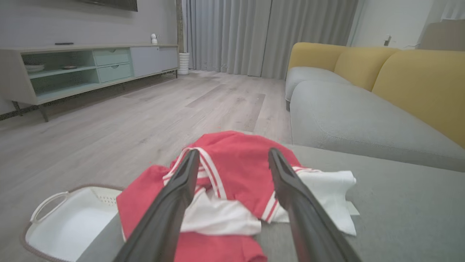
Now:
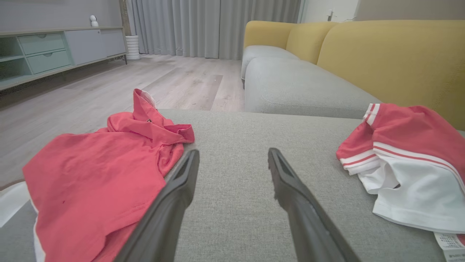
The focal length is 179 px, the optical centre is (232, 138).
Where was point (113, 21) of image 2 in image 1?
[169, 39]
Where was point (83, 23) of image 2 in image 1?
[145, 40]
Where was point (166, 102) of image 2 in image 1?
[211, 118]
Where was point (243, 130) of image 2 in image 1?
hidden
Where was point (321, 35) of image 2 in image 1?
[379, 62]
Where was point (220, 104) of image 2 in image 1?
[264, 125]
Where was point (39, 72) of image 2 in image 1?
[105, 81]
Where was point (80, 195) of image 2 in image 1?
hidden
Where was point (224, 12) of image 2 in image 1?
[271, 33]
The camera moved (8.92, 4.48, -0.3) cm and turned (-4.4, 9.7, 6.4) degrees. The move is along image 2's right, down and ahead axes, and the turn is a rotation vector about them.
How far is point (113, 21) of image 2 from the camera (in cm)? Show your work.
In image 1: (169, 39)
Lens distortion: too large to triangulate
Depth by eye ~ 270.4 cm
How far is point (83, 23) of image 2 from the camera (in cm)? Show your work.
In image 1: (145, 40)
Lens distortion: too large to triangulate
Depth by eye ~ 217.2 cm
